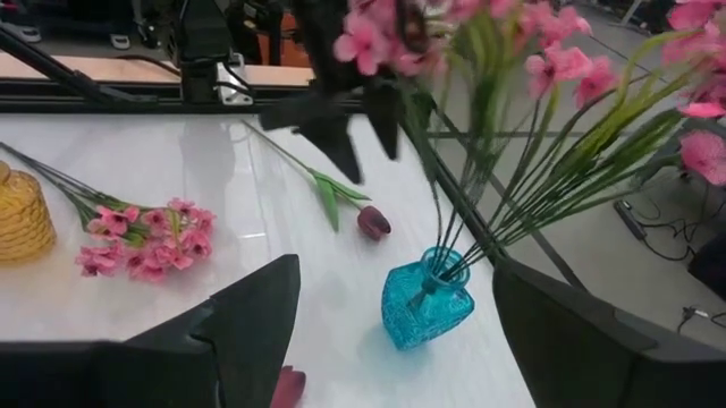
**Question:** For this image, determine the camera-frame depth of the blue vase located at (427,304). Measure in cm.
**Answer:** The depth is 34.5 cm.

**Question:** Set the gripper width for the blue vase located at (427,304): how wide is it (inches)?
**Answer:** Probably around 3.1 in.

